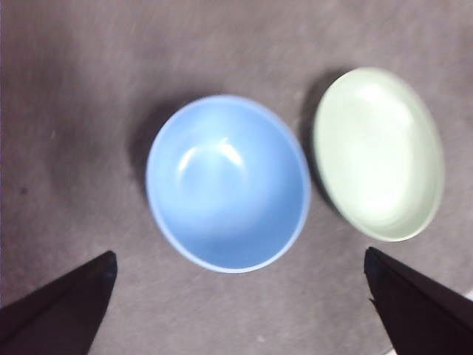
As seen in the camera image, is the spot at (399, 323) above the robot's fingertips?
No.
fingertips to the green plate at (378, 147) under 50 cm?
Yes.
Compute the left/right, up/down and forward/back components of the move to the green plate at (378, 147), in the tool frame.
6.5 in to the right; 1.5 in down; 11.5 in forward.
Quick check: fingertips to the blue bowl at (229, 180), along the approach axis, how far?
7.3 in.
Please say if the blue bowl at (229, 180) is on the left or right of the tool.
Left.
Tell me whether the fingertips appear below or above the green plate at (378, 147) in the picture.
Below.
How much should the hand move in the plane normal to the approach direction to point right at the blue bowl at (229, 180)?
0.5 in to the left; 1.6 in down.
